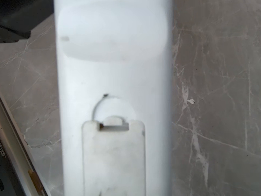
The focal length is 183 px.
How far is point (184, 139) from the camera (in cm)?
20.2
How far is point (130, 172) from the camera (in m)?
0.073
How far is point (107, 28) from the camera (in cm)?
7.0
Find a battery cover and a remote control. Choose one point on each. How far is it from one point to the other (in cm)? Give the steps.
Battery cover: at (113, 186), depth ≈ 7.3 cm
Remote control: at (113, 60), depth ≈ 7.1 cm
Gap in the image plane ≈ 4.7 cm
Depth gap = 7.3 - 7.1 = 0.2 cm
Straight-line distance = sqrt(gap in the image plane^2 + depth gap^2) = sqrt(4.7^2 + 0.2^2) = 4.7 cm
